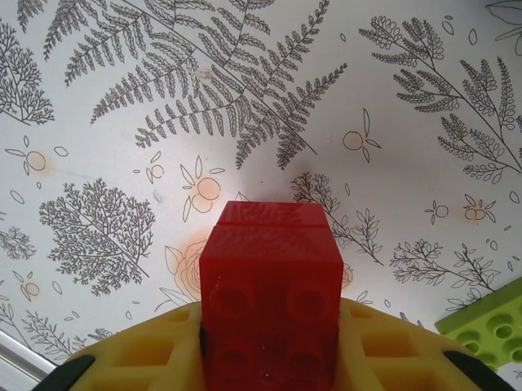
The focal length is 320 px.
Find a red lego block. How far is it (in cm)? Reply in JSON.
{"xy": [272, 278], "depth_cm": 7.5}
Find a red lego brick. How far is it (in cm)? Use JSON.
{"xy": [238, 212], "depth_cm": 10.3}
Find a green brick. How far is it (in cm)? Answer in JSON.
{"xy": [486, 326], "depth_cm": 14.7}
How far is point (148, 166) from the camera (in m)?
0.144
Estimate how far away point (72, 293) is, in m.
0.168
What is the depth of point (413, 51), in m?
0.123
